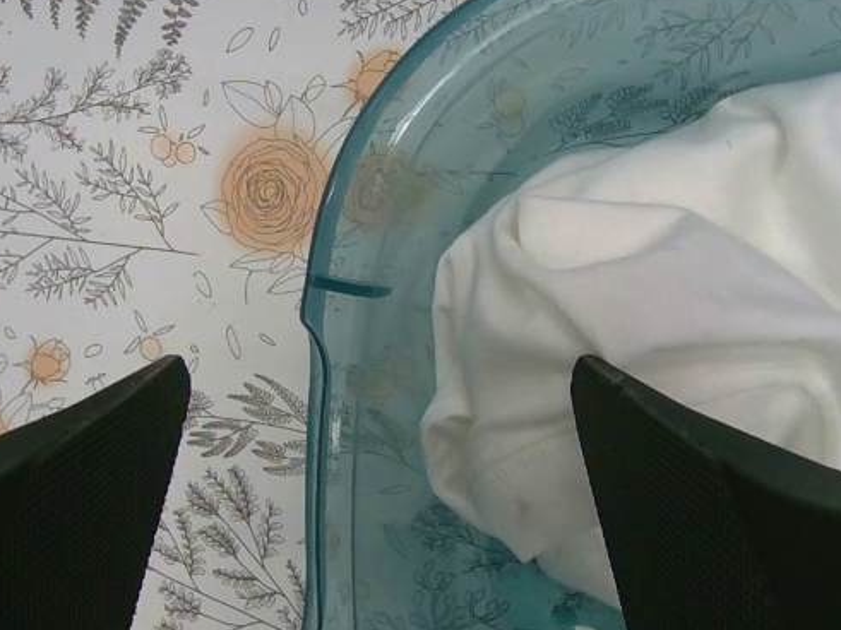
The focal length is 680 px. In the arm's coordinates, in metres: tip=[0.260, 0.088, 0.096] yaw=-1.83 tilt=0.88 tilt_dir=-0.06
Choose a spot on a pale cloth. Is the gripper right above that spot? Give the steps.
Pale cloth: pixel (739, 259)
Where the gripper would land: (396, 361)
Gap right in the picture ~ 0.079 m
Gap up in the picture ~ 0.025 m
Picture right, in the arm's axes = (cos(yaw), sin(yaw)) = (cos(-1.83), sin(-1.83)) = (-0.256, -0.967)
Picture up, in the arm's axes = (-sin(yaw), cos(yaw)) = (0.967, -0.256)
Move = gap right * picture right + gap up * picture up = 0.079 * (-0.256, -0.967) + 0.025 * (0.967, -0.256) = (0.004, -0.083) m
Target = tip + move = (0.260, 0.088) + (0.004, -0.083) = (0.264, 0.005) m
Length of the move = sqrt(0.004**2 + (-0.083)**2) = 0.083 m
Lined up (within 0.02 m)? 0.083 >= 0.02, so no
